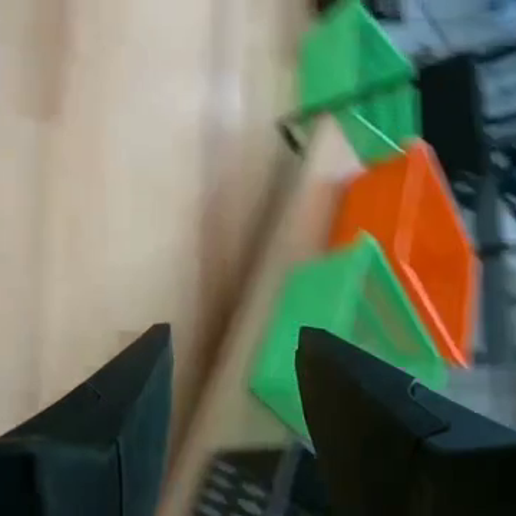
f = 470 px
Prompt: Give me the side offset to the green basket seen at (344,298), measured from the fingertips.
Response: My estimate is 69 mm to the right.

Prompt: What's the forward offset of the orange basket seen at (397,205) from the fingertips along the tool axis?
Response: It's 213 mm.

Prompt: Estimate the camera's range to the green basket seen at (344,298).
Response: 251 mm from the camera.

Prompt: Left or right: which way must the jaws travel to line up with the orange basket seen at (397,205)?
Response: Right!

